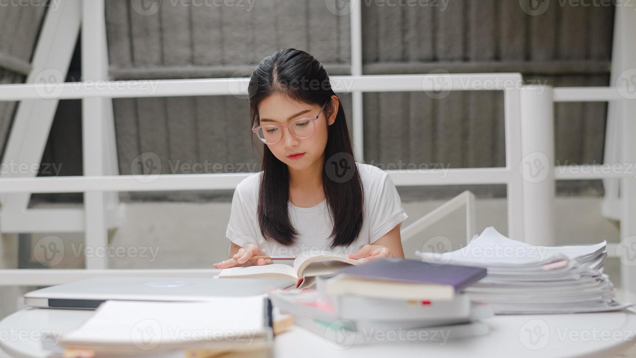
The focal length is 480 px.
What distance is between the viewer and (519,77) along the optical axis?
1.32 meters

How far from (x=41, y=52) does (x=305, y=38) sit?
1.25m

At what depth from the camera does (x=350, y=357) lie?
17.1 inches

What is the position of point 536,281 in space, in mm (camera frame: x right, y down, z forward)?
(253, 119, 553)

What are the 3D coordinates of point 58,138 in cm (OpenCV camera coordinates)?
(-135, -21, 247)

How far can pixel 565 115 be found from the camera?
2.55 m

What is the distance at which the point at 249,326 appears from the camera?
43cm

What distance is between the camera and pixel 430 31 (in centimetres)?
246

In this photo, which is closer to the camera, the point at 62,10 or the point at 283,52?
the point at 283,52

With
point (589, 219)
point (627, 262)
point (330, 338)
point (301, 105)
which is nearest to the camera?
point (330, 338)

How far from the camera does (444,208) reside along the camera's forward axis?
64.8 inches

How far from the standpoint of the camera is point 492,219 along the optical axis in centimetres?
258

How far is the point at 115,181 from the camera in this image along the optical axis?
132 cm

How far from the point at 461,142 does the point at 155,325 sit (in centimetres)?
231

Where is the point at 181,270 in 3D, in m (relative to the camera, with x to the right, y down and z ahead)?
(-0.38, 0.25, 1.31)

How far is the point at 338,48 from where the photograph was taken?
7.98ft

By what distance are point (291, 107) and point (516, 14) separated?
1.93 metres

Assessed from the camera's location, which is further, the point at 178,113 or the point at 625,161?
the point at 178,113

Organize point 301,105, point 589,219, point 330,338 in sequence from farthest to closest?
point 589,219
point 301,105
point 330,338

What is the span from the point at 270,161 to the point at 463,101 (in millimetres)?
1622

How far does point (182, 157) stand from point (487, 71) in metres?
1.67

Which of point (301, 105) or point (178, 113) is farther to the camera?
point (178, 113)

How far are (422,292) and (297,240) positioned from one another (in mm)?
722
